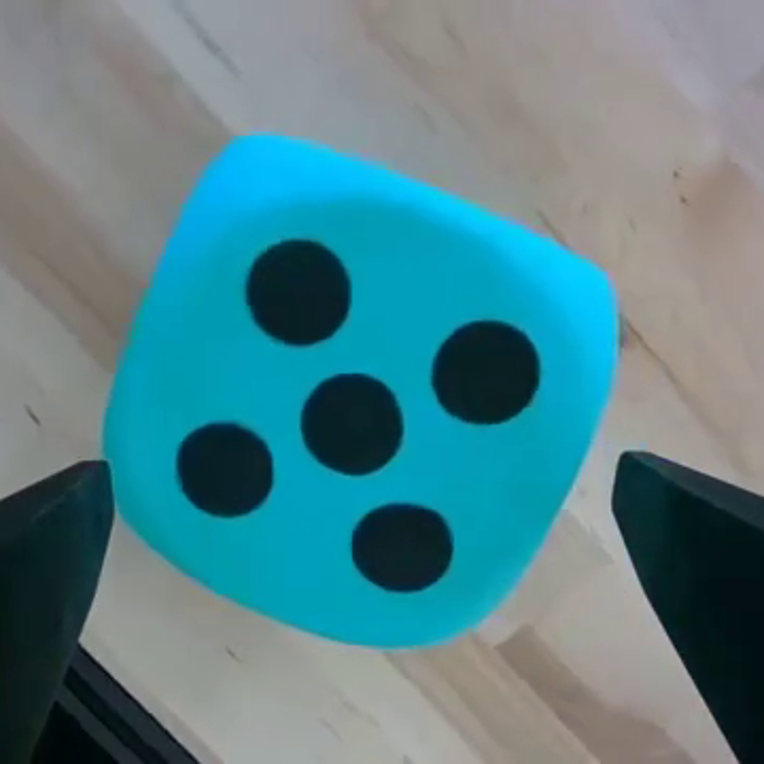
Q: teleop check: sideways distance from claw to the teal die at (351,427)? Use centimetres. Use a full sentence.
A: Measured sideways from the fingers, the position of the teal die at (351,427) is 0.5cm to the left.
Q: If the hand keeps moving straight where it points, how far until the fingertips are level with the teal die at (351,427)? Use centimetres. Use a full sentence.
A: Along where the gripper points, the separation between its tips and the teal die at (351,427) is 1.2cm.
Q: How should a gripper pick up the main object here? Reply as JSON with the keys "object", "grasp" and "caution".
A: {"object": "die", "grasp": "turn the gripper to line up with two opposite flat sides, then close on them", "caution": "avoid gripping at the rounded corners, where it could slip or twist"}
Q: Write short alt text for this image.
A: A turquoise die showing five black dots lies on a wooden surface between two dark gripper fingers.
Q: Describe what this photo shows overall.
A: A bright blue-green die with rounded corners sits on a pale wooden surface, with five black dots showing on its top face. Two dark gripper fingers reach in from the left and right edges of the view. Another dark object or edge shows in the bottom left corner.
